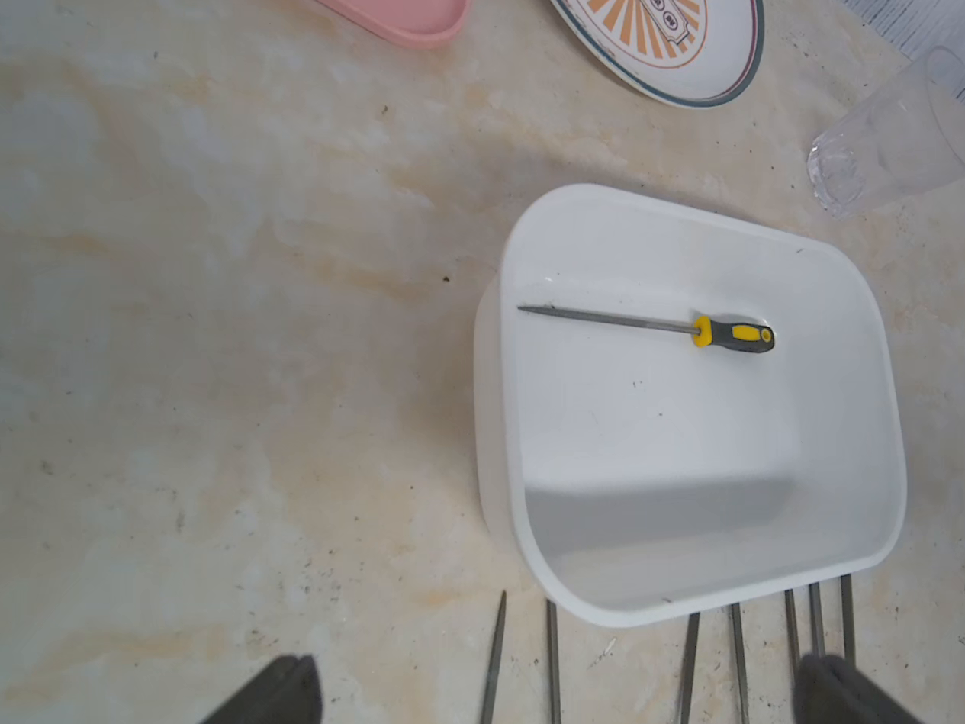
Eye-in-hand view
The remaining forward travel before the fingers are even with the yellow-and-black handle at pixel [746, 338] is 8.7 in.
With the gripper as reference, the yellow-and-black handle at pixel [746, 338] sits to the right.
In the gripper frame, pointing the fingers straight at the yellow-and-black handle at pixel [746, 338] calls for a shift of 5.1 in to the right and 1.5 in down.
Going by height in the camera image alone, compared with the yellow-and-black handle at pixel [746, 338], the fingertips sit lower.
